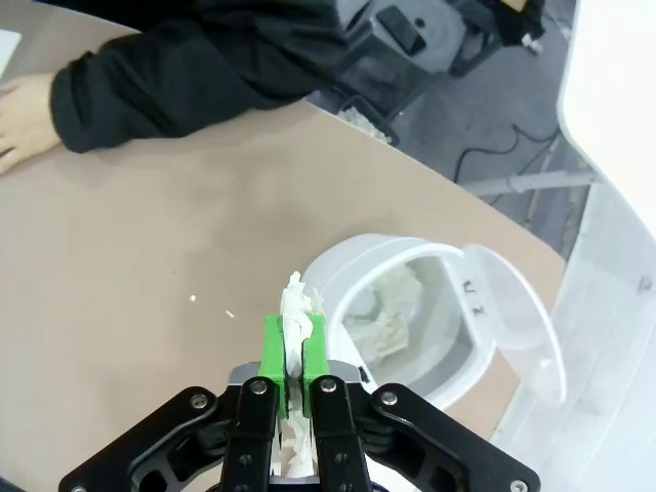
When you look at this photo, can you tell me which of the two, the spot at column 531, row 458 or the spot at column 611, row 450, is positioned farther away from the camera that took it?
The spot at column 531, row 458
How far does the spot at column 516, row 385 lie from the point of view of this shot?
465 mm
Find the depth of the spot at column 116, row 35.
295 mm
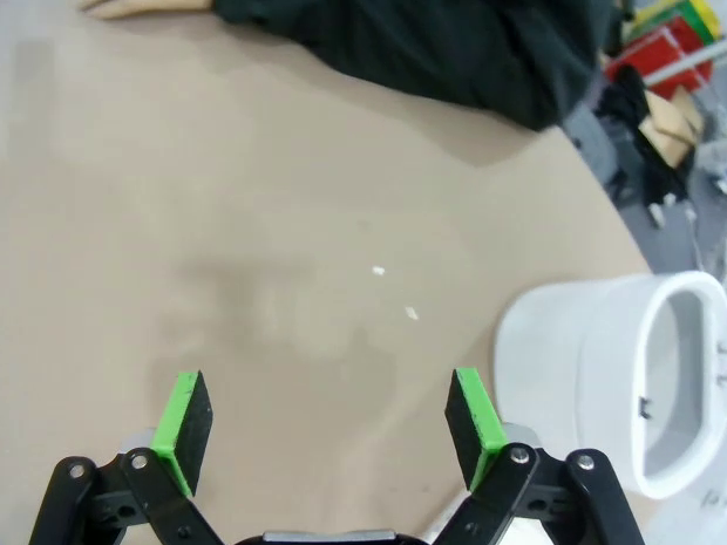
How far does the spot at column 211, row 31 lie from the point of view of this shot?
262 mm
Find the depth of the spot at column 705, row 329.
222 mm
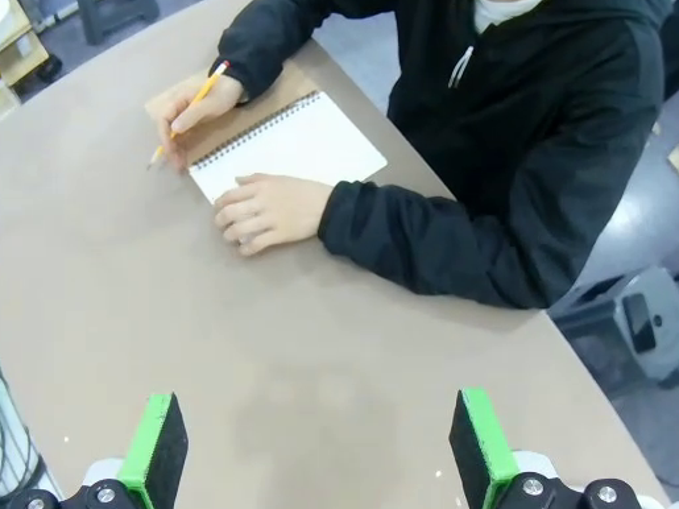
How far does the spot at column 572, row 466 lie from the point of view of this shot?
480 mm
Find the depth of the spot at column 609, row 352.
1124 mm
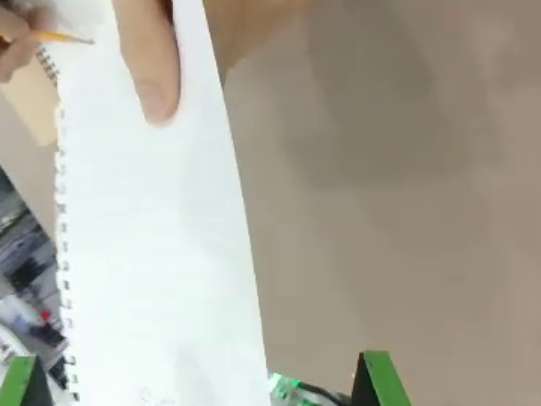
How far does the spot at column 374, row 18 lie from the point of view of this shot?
276 mm
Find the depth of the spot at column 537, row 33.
228 mm
